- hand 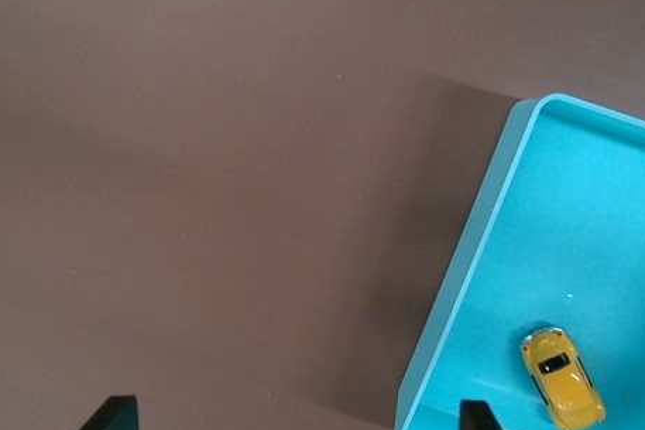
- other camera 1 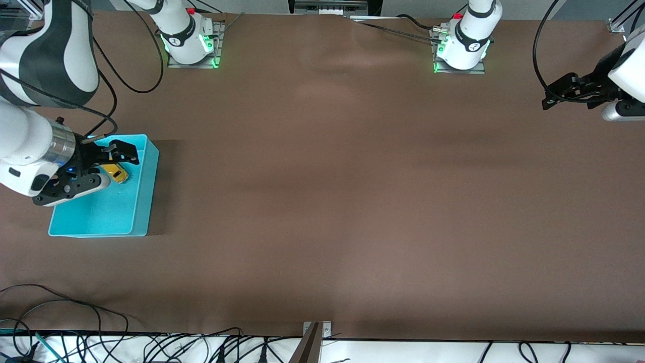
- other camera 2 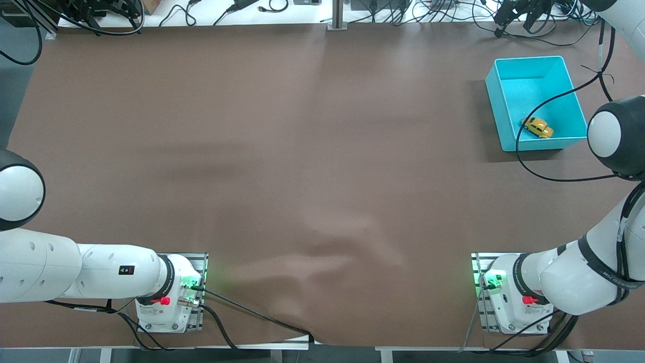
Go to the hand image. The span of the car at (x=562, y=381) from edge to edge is 4.3 cm.
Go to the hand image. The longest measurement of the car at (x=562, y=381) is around 10.2 cm.
